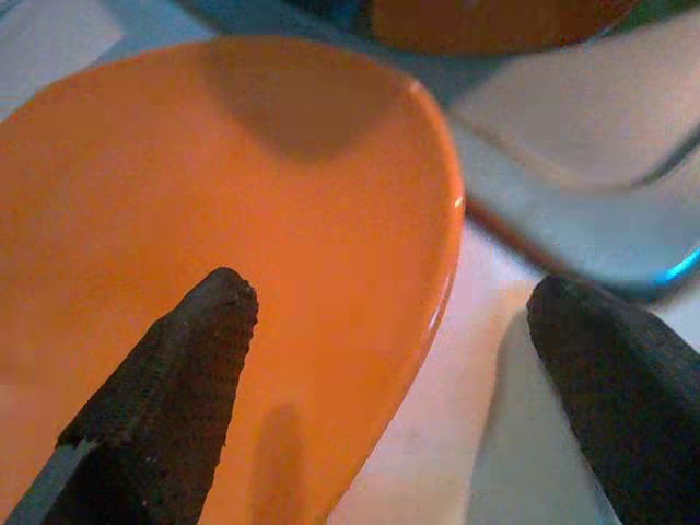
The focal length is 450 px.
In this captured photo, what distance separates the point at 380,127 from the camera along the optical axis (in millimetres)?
126

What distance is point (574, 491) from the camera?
9.1 cm

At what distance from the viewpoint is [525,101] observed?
0.432ft

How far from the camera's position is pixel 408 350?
9.1cm

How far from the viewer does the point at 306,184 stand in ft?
0.48

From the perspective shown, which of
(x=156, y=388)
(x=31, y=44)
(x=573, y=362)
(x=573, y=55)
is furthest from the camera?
(x=31, y=44)

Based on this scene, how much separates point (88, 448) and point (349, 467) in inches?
1.91

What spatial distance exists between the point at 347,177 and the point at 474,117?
4.4 centimetres

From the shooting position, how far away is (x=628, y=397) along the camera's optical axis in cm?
6.8

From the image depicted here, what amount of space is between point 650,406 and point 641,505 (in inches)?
0.63

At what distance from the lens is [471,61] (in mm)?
147

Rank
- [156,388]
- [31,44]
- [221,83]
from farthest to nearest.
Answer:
[31,44] > [221,83] > [156,388]

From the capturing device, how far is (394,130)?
0.400 feet

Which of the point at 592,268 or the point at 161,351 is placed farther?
the point at 592,268

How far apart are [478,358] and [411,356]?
1.07 inches

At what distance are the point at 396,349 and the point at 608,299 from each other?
0.136 ft

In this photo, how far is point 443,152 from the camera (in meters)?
0.11

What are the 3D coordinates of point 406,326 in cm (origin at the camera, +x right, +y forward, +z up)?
(1.1, 9.6, -1.3)

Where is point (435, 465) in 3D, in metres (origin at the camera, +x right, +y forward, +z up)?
(0.019, 0.103, -0.046)

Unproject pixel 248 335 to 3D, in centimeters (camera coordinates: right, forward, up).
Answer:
(-2.2, 9.5, -1.5)

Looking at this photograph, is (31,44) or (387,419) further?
(31,44)

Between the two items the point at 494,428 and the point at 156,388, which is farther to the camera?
the point at 494,428
